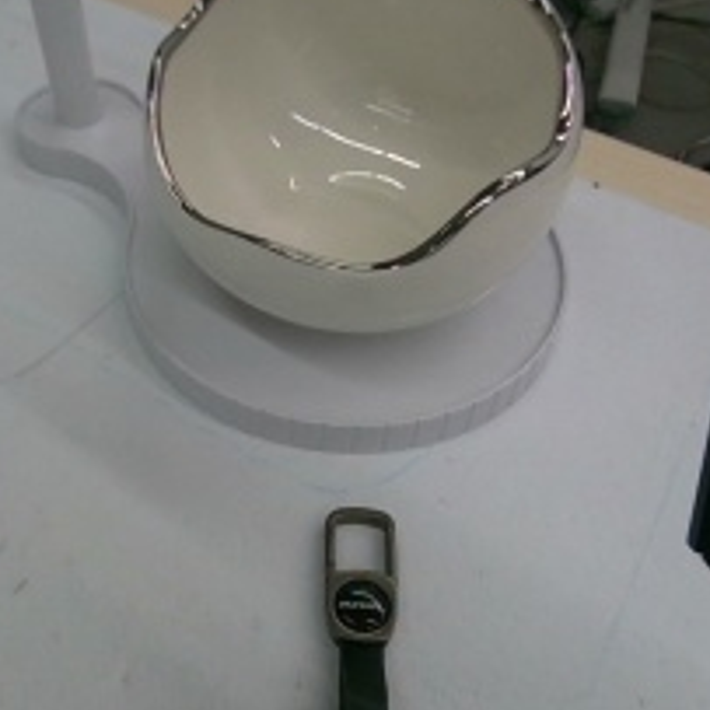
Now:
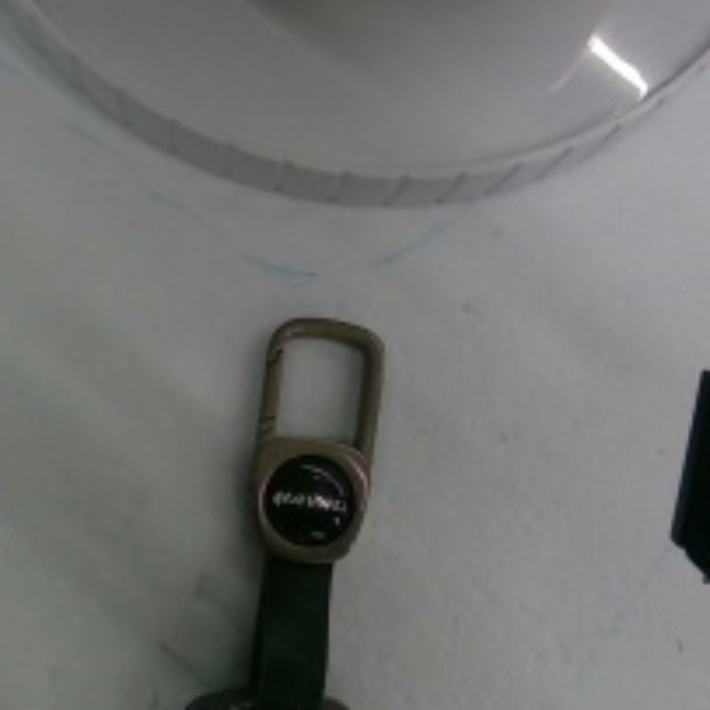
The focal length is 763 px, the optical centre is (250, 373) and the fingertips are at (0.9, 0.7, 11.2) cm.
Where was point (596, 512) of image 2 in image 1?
[555, 614]
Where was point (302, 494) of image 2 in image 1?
[357, 601]
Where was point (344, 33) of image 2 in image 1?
[338, 363]
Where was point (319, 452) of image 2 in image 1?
[365, 577]
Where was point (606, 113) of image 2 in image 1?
[489, 386]
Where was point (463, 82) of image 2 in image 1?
[407, 379]
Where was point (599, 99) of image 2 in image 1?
[483, 380]
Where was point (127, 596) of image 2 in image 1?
[252, 689]
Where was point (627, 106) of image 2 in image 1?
[499, 382]
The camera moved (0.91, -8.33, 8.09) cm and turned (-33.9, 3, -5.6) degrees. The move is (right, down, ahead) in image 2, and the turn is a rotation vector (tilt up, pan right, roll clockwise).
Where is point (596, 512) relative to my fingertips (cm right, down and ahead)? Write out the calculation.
Same point in image 1: (555, 614)
Lens distortion: small
With the camera's turn undone = (555, 614) rotated by (33.9, -3, 5.6) degrees = (502, 176)
Disparity in y = 176 - 512 = -336 px
Pixels from centre = 176 - 373 = -197 px
Depth = (focal length * move down - pixels from centre * move ahead) / disparity = (763 * (-8.33) - (-197) * 8.09) / (-336) = (-6355.79 - (-1593.73)) / (-336) = -4762.06 / (-336) = 14.2 cm
Right of the camera = (x - centre x) * depth / focal length = (596 - 250) * 14.2 / 763 = 6.4 cm
Down from the camera = (y - centre y) * depth / focal length = (512 - 373) * 14.2 / 763 = 2.6 cm
From the fingertips = (right, down, depth) - fingertips = (6.4, 2.6, 14.2) - (0.9, 0.7, 11.2) = (5.5, 1.9, 3.0) cm
Would closing now pinch that exact spot? no
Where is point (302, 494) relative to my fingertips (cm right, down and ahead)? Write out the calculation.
Same point in image 1: (357, 601)
Lens distortion: small
With the camera's turn undone = (357, 601) rotated by (33.9, -3, 5.6) degrees = (315, 144)
Disparity in y = 144 - 494 = -350 px
Pixels from centre = 144 - 373 = -229 px
Depth = (focal length * move down - pixels from centre * move ahead) / disparity = (763 * (-8.33) - (-229) * 8.09) / (-350) = (-6355.79 - (-1852.61)) / (-350) = -4503.18 / (-350) = 12.9 cm
Right of the camera = (x - centre x) * depth / focal length = (302 - 250) * 12.9 / 763 = 0.9 cm
Down from the camera = (y - centre y) * depth / focal length = (494 - 373) * 12.9 / 763 = 2.0 cm
From the fingertips = (right, down, depth) - fingertips = (0.9, 2.0, 12.9) - (0.9, 0.7, 11.2) = (0.0, 1.3, 1.7) cm
Would closing now pinch that exact spot? no
